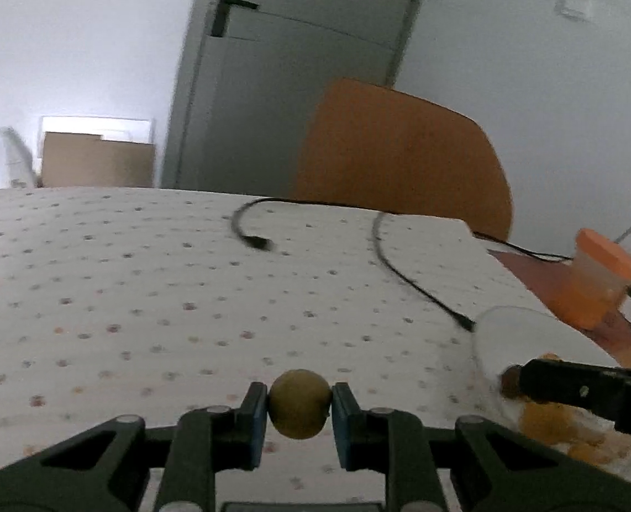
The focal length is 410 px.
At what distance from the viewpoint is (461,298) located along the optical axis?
0.40m

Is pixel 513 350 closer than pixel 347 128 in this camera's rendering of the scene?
Yes

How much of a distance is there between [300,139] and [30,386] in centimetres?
159.9

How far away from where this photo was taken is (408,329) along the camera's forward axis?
0.32 meters

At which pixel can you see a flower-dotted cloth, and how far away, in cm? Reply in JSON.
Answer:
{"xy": [85, 302], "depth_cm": 24.7}

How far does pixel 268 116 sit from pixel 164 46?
50.1cm

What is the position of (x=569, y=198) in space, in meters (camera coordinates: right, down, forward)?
(0.659, -0.165, 0.919)

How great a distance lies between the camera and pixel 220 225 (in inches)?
15.34

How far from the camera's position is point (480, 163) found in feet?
2.52

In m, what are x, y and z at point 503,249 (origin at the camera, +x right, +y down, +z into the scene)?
(0.293, -0.015, 0.598)

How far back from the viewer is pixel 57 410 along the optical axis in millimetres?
171

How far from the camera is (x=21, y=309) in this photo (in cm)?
22.1

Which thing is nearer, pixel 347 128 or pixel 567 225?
pixel 347 128

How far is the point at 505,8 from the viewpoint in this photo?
1074 millimetres

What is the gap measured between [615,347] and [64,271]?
0.62m

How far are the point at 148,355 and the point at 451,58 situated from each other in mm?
1488

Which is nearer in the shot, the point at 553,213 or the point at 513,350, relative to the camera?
the point at 513,350

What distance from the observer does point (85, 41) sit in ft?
3.87
